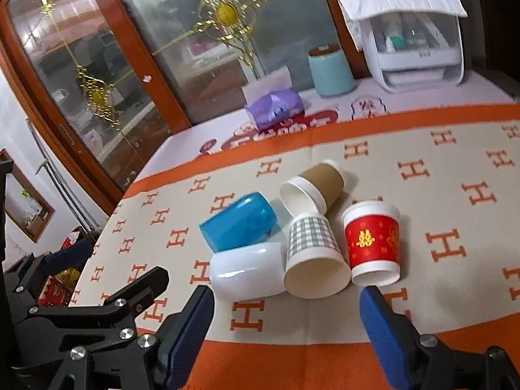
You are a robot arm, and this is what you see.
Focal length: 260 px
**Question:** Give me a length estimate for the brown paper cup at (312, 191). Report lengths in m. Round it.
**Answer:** 0.09m

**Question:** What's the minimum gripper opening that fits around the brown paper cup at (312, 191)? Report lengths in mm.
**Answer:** 62mm

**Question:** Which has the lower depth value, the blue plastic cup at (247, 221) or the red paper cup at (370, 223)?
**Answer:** the red paper cup

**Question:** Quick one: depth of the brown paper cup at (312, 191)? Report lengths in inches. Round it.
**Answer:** 13in

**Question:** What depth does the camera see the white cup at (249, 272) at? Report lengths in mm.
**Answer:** 287mm

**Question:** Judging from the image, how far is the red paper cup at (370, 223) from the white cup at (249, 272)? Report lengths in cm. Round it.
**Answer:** 14cm

